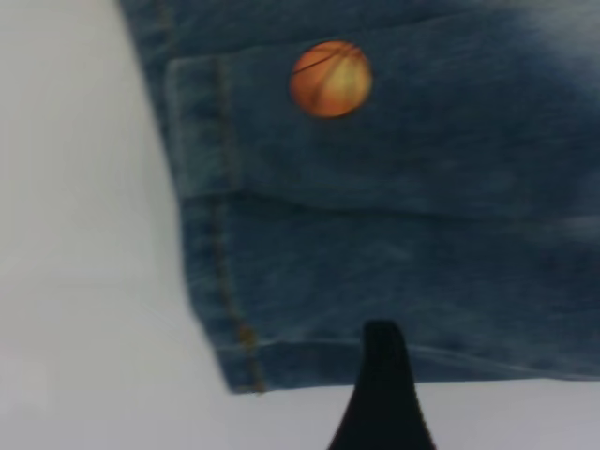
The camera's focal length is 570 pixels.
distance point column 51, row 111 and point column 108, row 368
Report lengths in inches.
4.3 inches.

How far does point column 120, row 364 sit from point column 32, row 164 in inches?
3.5 inches.

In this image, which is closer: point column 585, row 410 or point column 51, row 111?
Point column 585, row 410.

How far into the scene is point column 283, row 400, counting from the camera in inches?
8.7 inches.

